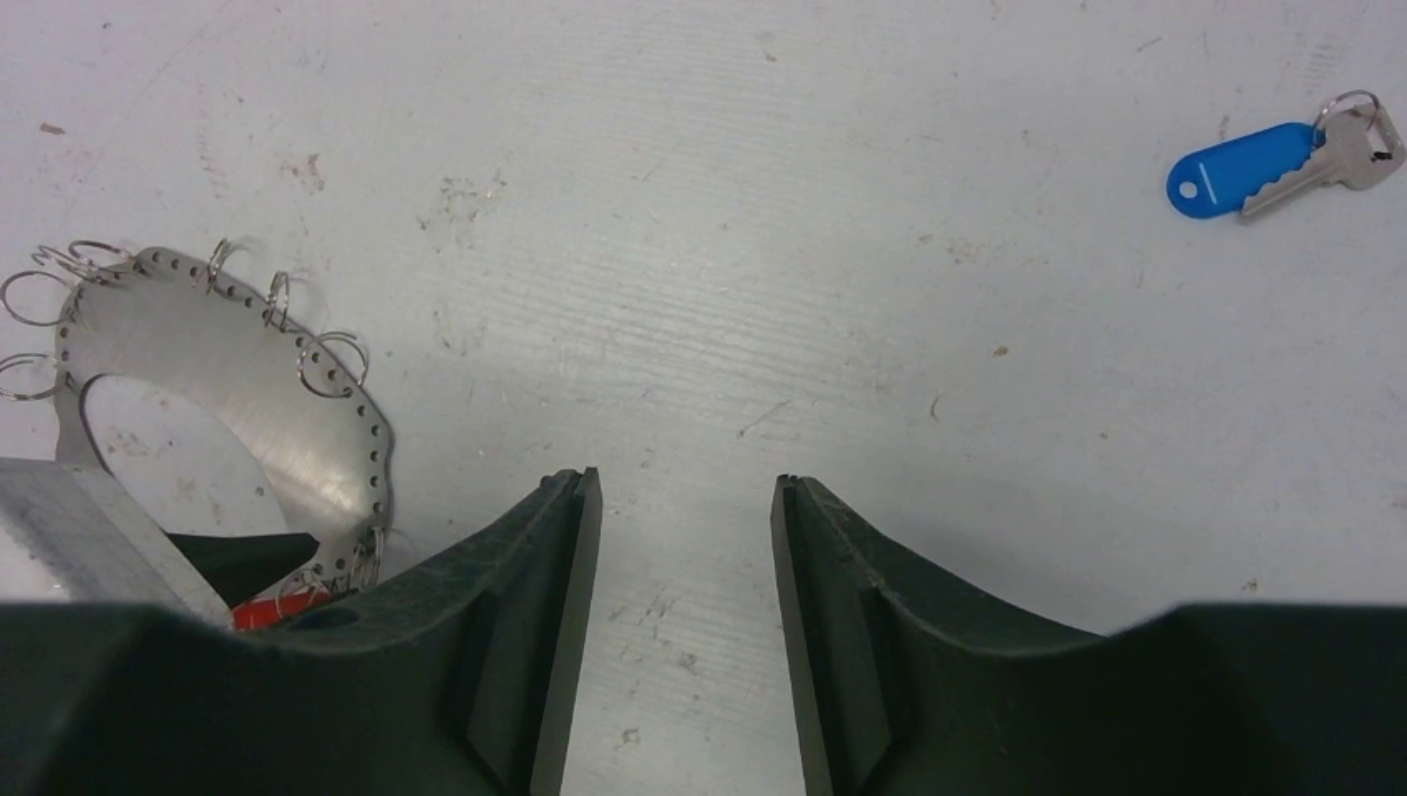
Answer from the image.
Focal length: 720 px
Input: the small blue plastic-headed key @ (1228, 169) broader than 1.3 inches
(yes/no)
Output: No
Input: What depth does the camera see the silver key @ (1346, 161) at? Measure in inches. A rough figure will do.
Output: 9 inches
